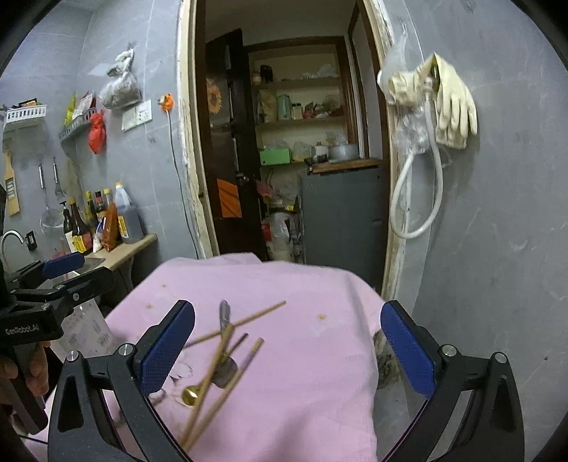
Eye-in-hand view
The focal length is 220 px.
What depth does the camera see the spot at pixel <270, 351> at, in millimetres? approx. 274 mm
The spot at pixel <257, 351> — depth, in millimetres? approx. 277 mm
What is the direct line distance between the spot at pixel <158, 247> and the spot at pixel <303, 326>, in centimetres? approx. 77.4 cm
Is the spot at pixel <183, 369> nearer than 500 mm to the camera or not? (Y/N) Y
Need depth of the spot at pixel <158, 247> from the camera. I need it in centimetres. approx. 83.7 cm
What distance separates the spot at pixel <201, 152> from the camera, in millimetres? approx. 741 mm
